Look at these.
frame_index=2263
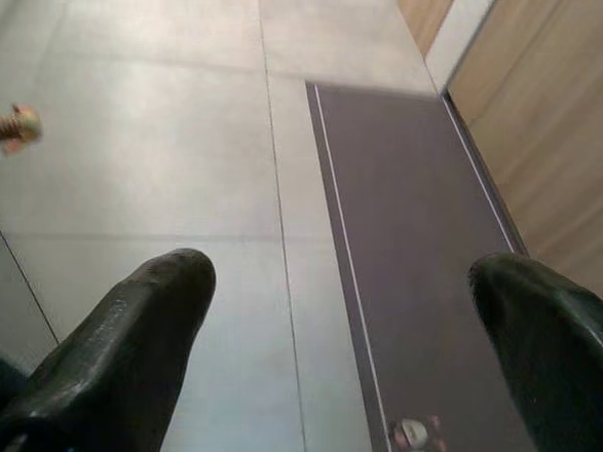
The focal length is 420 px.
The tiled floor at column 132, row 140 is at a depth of 99.9 cm.
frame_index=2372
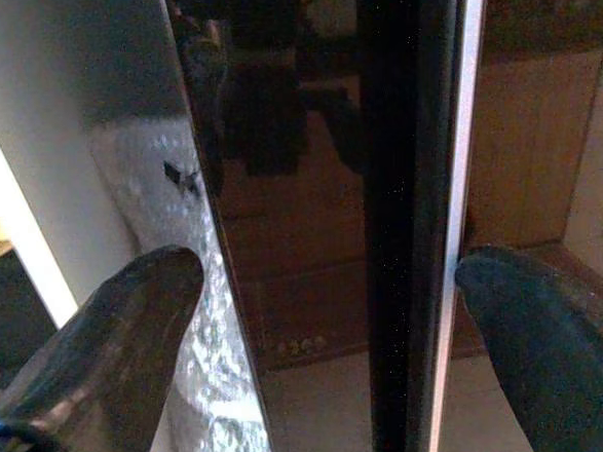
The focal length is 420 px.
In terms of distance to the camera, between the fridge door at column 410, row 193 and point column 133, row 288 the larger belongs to the fridge door at column 410, row 193.
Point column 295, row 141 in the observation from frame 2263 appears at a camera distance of 111.5 cm.
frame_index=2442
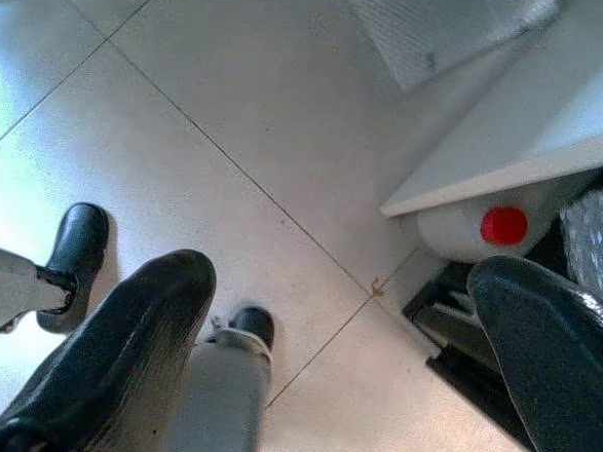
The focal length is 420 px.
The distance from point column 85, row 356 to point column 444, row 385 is 69.8 cm.
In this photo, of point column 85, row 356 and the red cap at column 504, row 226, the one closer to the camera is point column 85, row 356.
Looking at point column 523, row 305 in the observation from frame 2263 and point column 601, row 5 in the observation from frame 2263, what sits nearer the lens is point column 523, row 305 in the observation from frame 2263.
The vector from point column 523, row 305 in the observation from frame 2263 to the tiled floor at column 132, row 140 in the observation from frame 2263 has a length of 104.5 cm.
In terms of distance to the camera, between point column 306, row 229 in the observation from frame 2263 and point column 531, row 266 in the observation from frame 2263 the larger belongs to point column 306, row 229 in the observation from frame 2263.
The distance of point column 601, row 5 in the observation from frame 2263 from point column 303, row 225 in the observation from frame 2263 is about 78.5 cm.
